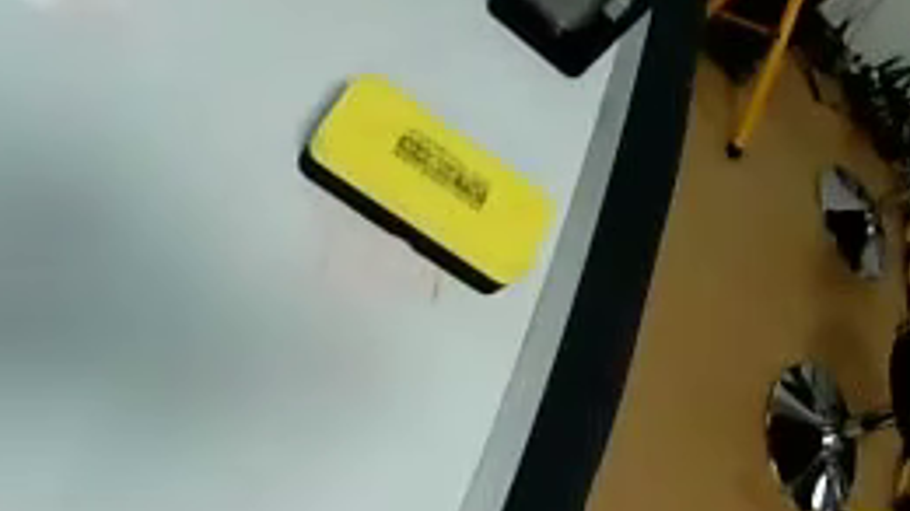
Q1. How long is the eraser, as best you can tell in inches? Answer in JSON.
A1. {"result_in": 4.5}

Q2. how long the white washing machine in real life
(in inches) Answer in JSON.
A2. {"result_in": null}

